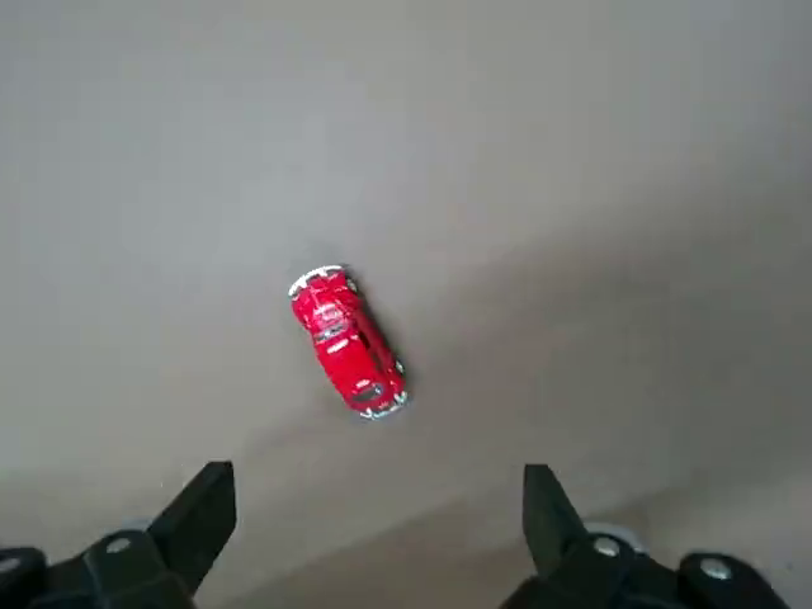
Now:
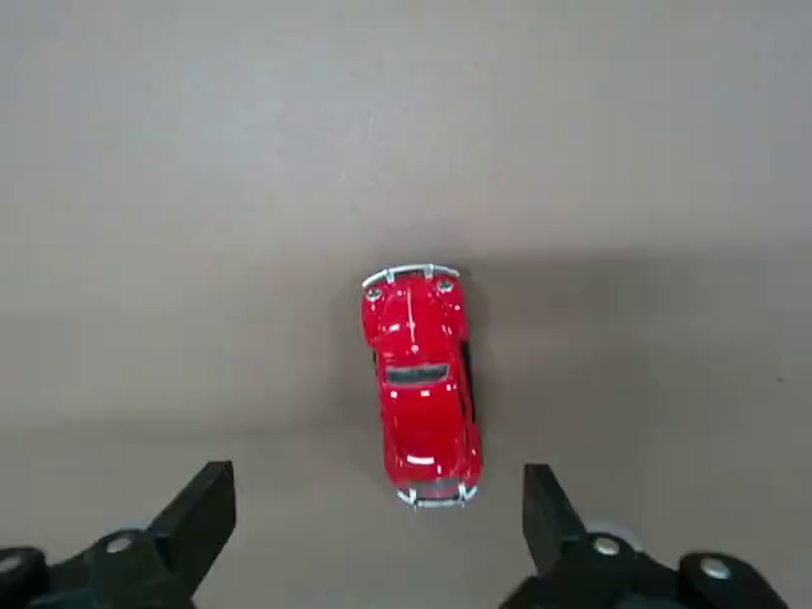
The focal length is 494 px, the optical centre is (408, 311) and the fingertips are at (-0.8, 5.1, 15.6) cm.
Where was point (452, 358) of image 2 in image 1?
[348, 316]
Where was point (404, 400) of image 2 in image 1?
[330, 350]
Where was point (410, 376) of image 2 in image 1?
[328, 334]
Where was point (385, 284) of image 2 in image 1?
[302, 289]
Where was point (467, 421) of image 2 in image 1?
[374, 350]
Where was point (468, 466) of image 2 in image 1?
[391, 380]
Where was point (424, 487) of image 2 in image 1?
[367, 402]
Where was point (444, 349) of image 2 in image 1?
[342, 311]
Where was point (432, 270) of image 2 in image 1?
[325, 270]
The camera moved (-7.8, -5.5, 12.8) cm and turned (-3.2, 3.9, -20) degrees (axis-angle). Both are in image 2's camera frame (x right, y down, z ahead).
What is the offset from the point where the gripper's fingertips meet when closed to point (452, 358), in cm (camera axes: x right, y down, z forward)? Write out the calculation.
Same point in image 1: (348, 316)
Lens distortion: small
With the camera's turn undone = (348, 316) rotated by (3.2, -3.9, 20) degrees = (321, 262)
Shift in x = 321 - 452 = -131 px
Pixels from centre = 321 - 408 = -87 px
Depth = (focal length × move right - pixels from centre × move ahead) / shift = (494 × (-7.8) - (-87) × 12.8) / (-131) = (-3853.2 - (-1113.6)) / (-131) = -2739.6 / (-131) = 20.9 cm
Right of the camera = (x - centre x) × depth / focal length = (452 - 408) × 20.9 / 494 = 1.9 cm
Down from the camera = (y - centre y) × depth / focal length = (358 - 311) × 20.9 / 494 = 2.0 cm
From the fingertips = (right, down, depth) - fingertips = (1.9, 2.0, 20.9) - (-0.8, 5.1, 15.6) = (2.7, -3.1, 5.3) cm
Would closing now pinch that exact spot? no
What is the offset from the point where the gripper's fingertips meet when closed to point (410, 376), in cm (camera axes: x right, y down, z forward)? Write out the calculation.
Same point in image 1: (328, 334)
Lens distortion: small
With the camera's turn undone = (328, 334) rotated by (3.2, -3.9, 20) degrees = (295, 272)
Shift in x = 295 - 410 = -115 px
Pixels from centre = 295 - 408 = -113 px
Depth = (focal length × move right - pixels from centre × move ahead) / shift = (494 × (-7.8) - (-113) × 12.8) / (-115) = (-3853.2 - (-1446.4)) / (-115) = -2406.8 / (-115) = 20.9 cm
Right of the camera = (x - centre x) × depth / focal length = (410 - 408) × 20.9 / 494 = 0.1 cm
Down from the camera = (y - centre y) × depth / focal length = (376 - 311) × 20.9 / 494 = 2.8 cm
From the fingertips = (right, down, depth) - fingertips = (0.1, 2.8, 20.9) - (-0.8, 5.1, 15.6) = (0.9, -2.3, 5.3) cm
Would closing now pinch that exact spot? no
